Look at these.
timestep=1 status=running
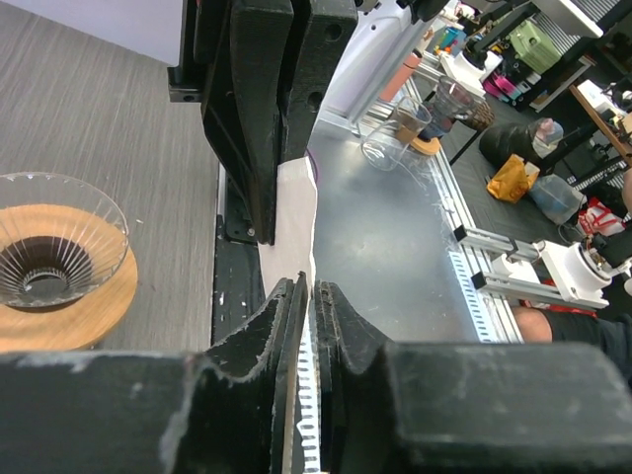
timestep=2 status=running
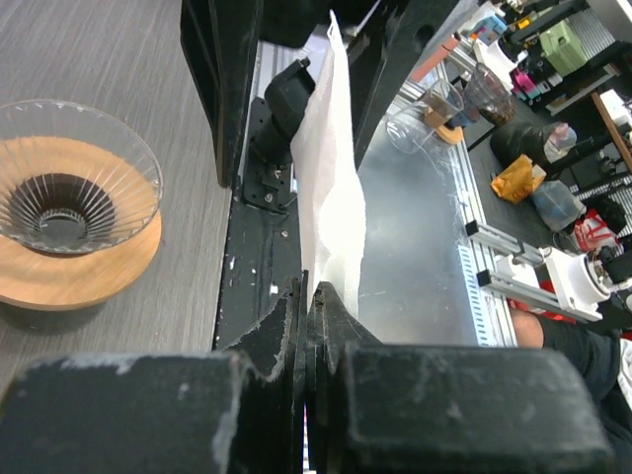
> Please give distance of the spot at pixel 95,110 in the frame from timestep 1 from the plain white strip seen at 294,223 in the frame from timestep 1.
approximately 506mm
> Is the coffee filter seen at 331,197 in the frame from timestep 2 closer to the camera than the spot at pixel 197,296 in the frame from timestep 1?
yes
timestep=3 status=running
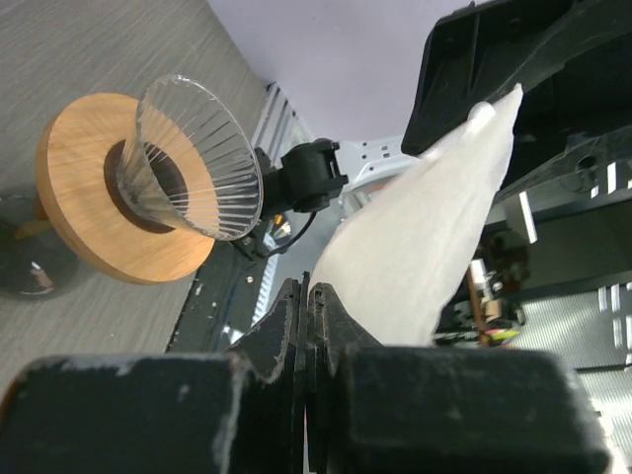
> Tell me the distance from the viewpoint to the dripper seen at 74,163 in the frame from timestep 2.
approximately 252mm
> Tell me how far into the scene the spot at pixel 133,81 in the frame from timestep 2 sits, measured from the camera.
approximately 495mm
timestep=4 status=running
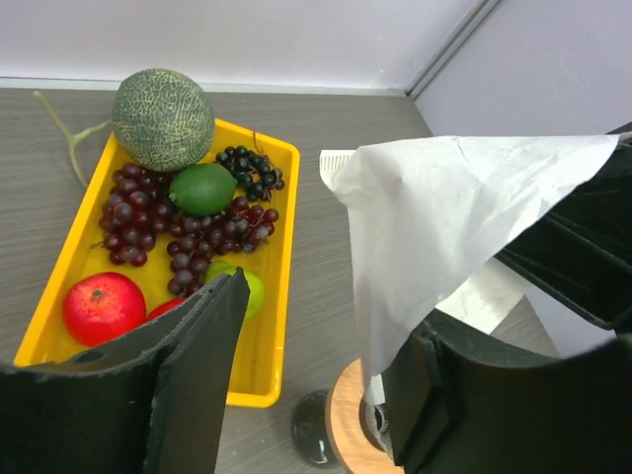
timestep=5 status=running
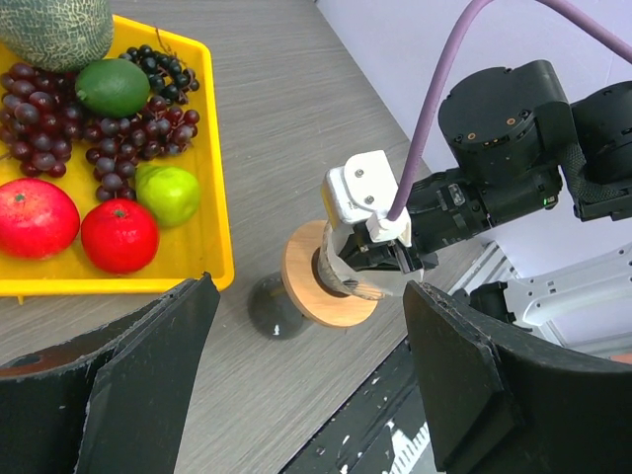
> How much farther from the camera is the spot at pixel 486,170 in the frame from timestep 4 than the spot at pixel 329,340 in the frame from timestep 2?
26mm
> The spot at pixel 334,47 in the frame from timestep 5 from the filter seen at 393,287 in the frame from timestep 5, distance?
approximately 703mm
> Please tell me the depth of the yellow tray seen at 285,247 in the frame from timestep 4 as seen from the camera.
approximately 503mm
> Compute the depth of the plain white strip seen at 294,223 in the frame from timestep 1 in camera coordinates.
approximately 185mm
